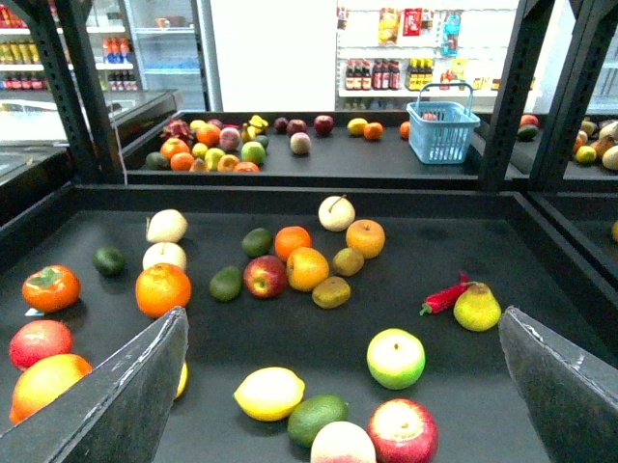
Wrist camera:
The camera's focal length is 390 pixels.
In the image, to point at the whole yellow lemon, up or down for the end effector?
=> down
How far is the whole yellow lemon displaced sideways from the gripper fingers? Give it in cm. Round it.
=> left by 6
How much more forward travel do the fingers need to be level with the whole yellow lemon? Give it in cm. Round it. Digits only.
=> 26
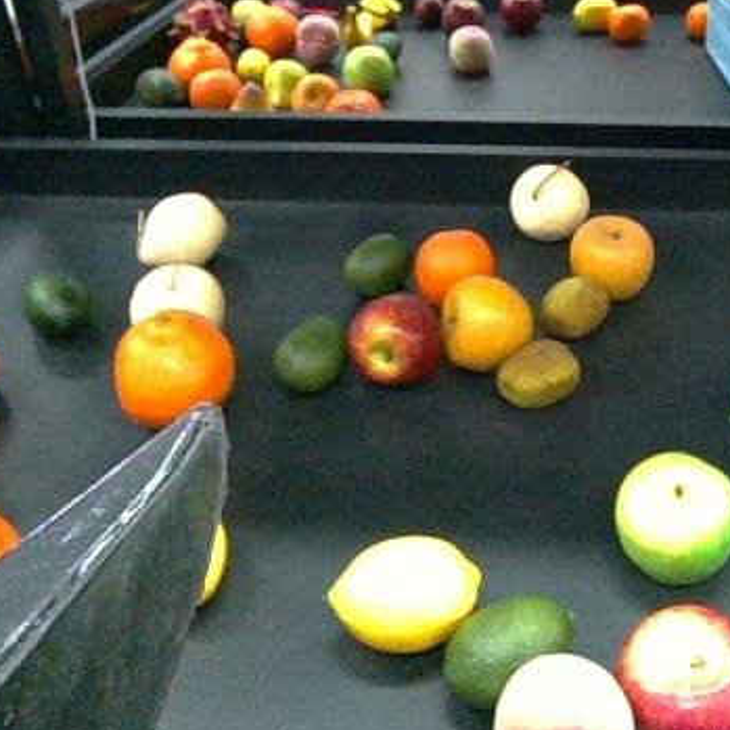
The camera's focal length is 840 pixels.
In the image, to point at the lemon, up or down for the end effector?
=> down
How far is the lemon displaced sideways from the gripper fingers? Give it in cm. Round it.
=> left by 6
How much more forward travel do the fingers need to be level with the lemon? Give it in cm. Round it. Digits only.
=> 26
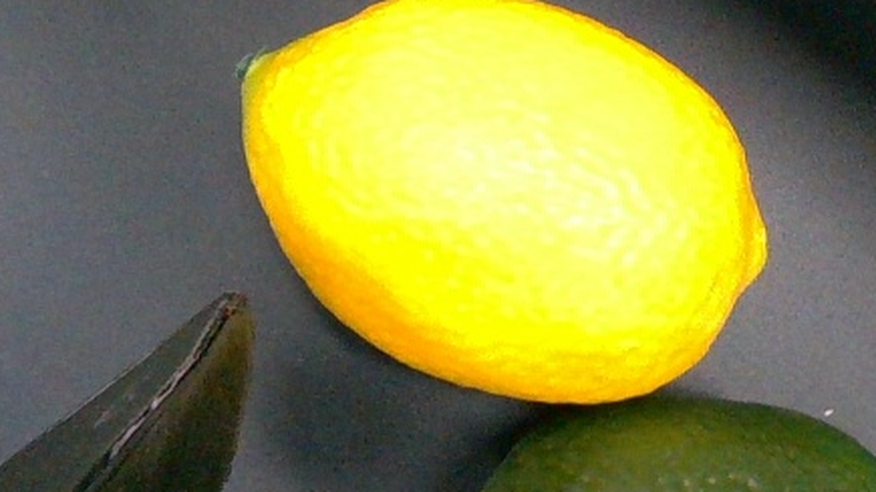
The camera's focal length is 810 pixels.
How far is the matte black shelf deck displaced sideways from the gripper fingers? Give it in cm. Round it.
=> left by 10
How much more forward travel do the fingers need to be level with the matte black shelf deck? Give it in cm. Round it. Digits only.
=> 8
